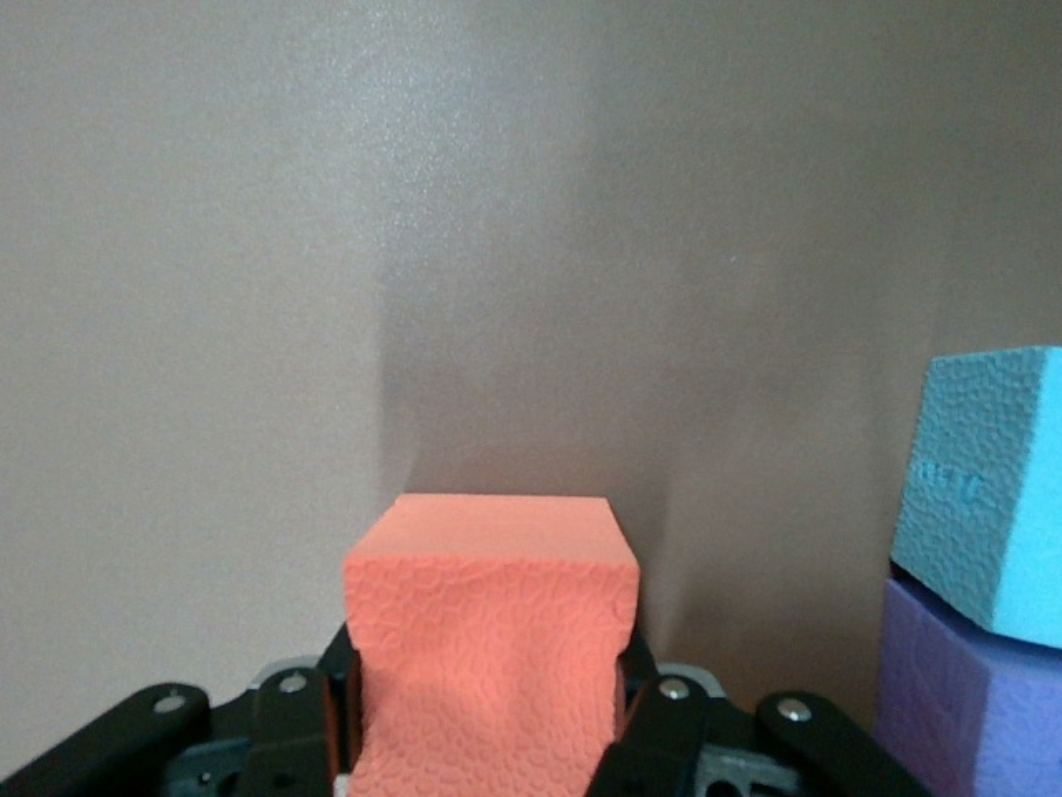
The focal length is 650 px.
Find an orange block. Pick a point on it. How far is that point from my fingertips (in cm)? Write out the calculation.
Where the fingertips would meet: pixel (495, 649), depth: about 16.4 cm
Orange block: pixel (492, 605), depth: about 12.4 cm
Ahead = object depth - fingertip depth = 12.4 - 16.4 = -4.0 cm
Right of the fingertips: about 0.2 cm
Down from the fingertips: about -2.4 cm
Distance = sqrt(ahead^2 + right^2 + down^2) = sqrt((-4.0)^2 + 0.2^2 + (-2.4)^2) = 4.7 cm
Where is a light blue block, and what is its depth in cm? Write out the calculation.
Position in the image: (979, 532)
Opposite edges: (977, 354), (977, 621)
Span in pixels = 621 - 354 = 267 px
Real span: about 6.2 cm
Depth = focal length * real span / span in pixels = 650 * 6.2 / 267 = 15.1 cm
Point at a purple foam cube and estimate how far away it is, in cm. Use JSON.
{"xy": [968, 696], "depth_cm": 13.5}
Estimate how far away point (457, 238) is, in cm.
17.9
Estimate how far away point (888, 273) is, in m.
0.179
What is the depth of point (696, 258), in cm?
17.9
